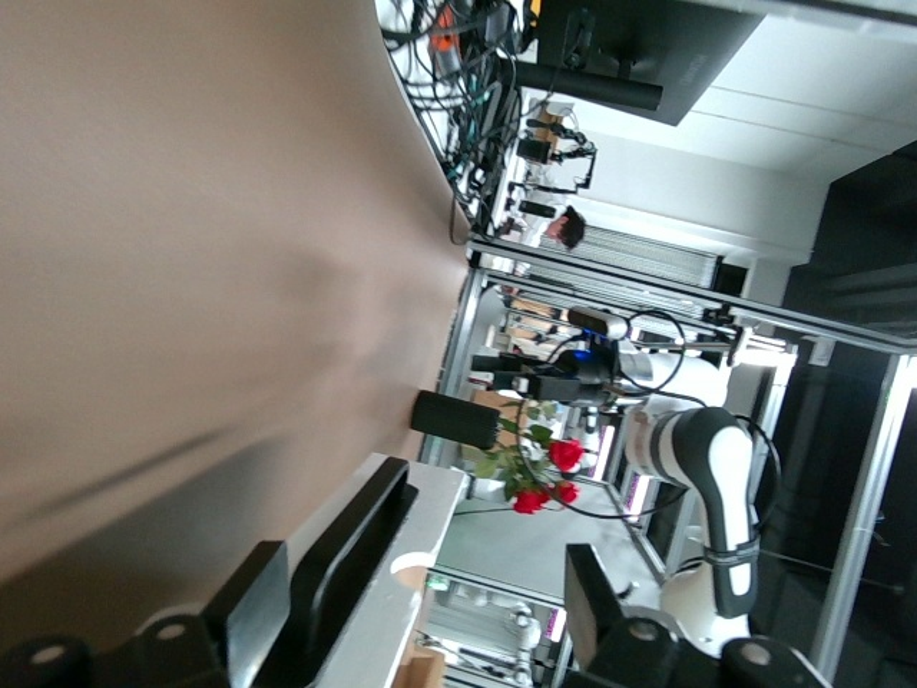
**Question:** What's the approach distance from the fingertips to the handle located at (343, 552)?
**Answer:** 3.3 inches

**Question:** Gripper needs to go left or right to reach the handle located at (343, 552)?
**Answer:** left

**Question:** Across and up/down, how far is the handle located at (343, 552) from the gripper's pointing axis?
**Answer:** 1.7 inches left, then 1.4 inches down

